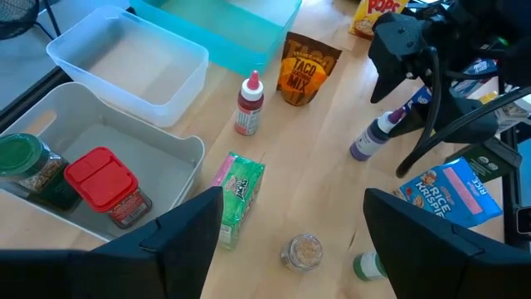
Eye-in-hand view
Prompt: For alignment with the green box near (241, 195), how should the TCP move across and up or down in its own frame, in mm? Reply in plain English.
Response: In the end effector's frame, pointing the fingers straight at the green box near (241, 195) calls for a shift of 35 mm to the left and 66 mm down.

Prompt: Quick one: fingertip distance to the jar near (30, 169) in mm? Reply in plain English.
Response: The jar near (30, 169) lies roughly 260 mm from the fingertips.

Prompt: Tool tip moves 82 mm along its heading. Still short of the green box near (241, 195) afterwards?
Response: yes

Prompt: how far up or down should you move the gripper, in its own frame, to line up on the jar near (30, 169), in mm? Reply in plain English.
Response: In the gripper's frame, the vertical correction needed to align with the jar near (30, 169) is 42 mm down.

